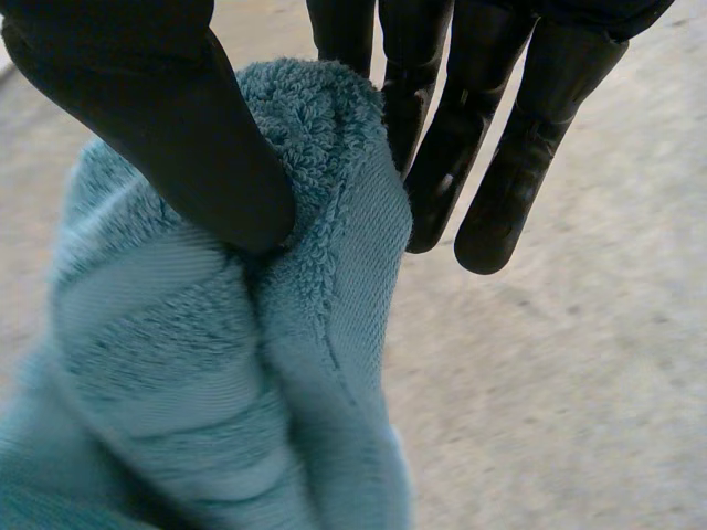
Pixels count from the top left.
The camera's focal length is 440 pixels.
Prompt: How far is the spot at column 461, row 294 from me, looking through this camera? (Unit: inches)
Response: 22.8 in

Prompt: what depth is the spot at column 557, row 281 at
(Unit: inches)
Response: 22.6 in

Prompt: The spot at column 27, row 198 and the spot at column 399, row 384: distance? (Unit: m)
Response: 0.630 m

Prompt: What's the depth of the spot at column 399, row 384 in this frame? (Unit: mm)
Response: 556 mm

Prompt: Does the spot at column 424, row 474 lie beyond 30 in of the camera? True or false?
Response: false

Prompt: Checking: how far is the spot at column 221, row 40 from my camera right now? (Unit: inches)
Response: 28.3 in

